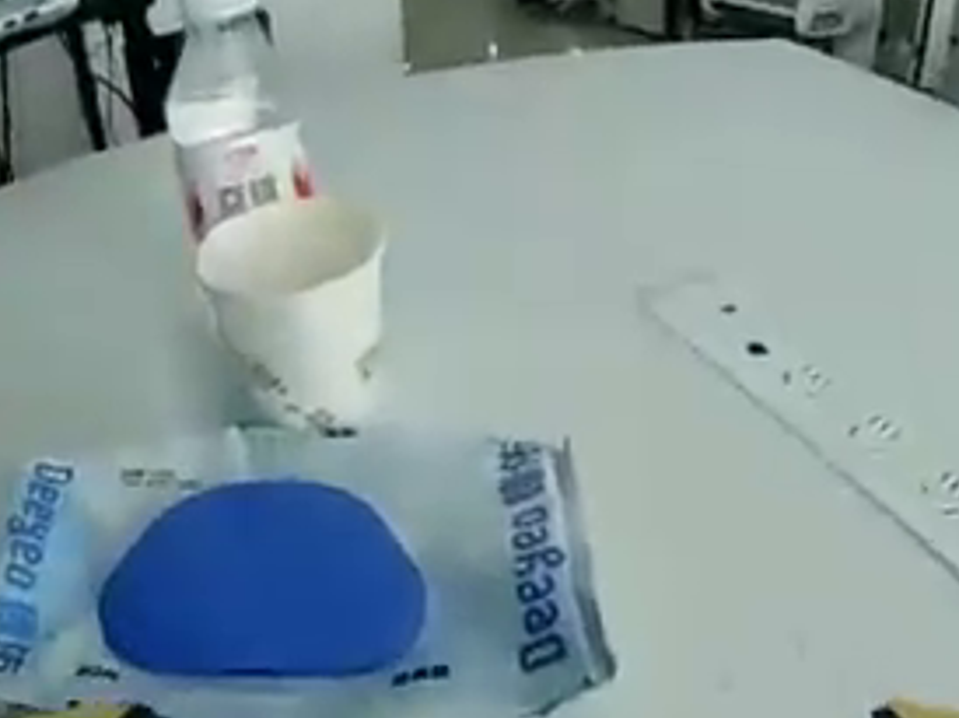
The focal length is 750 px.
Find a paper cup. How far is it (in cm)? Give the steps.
Position in the image: (288, 271)
Opposite edges: (211, 315), (379, 315)
Apparent size = 379 - 211 = 168 px
Physical size ~ 6.1 cm
Depth = focal length * physical size / apparent size = 750 * 6.1 / 168 = 27.2 cm
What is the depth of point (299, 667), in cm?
21.0
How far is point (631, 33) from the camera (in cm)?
379.7
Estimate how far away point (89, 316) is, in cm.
38.1
